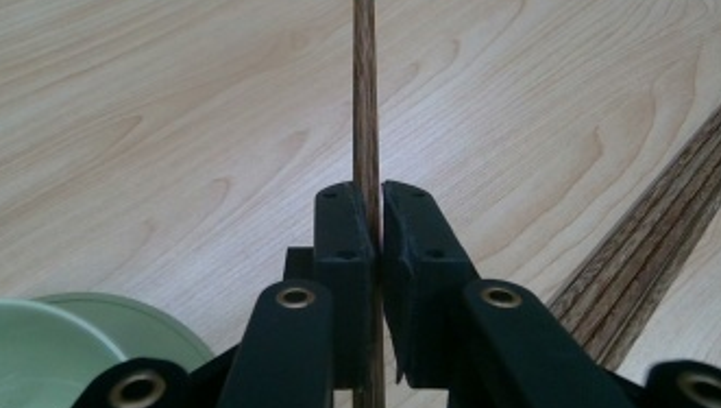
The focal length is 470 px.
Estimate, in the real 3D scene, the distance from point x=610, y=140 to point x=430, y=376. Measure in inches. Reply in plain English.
In the real scene, point x=610, y=140 and point x=430, y=376 are separated by 9.3 inches, point to point.

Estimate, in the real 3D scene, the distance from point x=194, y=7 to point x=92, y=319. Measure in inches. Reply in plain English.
In the real scene, point x=194, y=7 and point x=92, y=319 are separated by 7.9 inches, point to point.

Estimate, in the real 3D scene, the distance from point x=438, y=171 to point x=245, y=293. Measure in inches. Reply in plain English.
In the real scene, point x=438, y=171 and point x=245, y=293 are separated by 4.6 inches, point to point.

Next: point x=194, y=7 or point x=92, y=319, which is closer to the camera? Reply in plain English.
Checking point x=194, y=7 against point x=92, y=319, the one with less depth is point x=92, y=319.

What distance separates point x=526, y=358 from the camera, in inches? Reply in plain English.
Seen from the camera, point x=526, y=358 lies at a depth of 2.4 inches.

